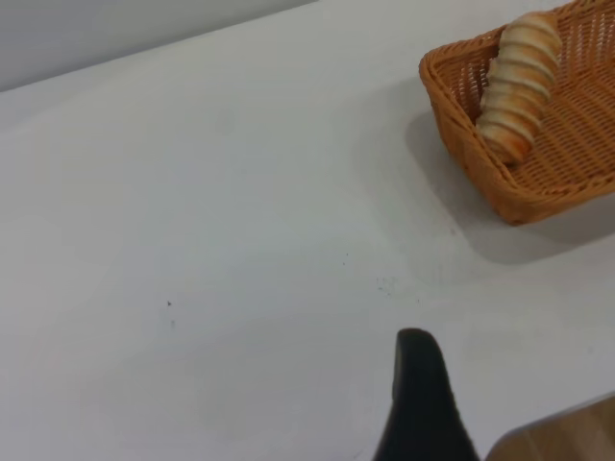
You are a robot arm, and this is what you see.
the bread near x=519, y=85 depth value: 54.3 centimetres
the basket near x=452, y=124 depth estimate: 51.2 centimetres
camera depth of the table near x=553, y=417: 45.9 centimetres
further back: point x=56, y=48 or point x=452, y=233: Point x=56, y=48
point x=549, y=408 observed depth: 46.2 centimetres
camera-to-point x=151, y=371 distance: 50.6 centimetres
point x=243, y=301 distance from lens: 53.6 centimetres
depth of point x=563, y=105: 60.6 centimetres
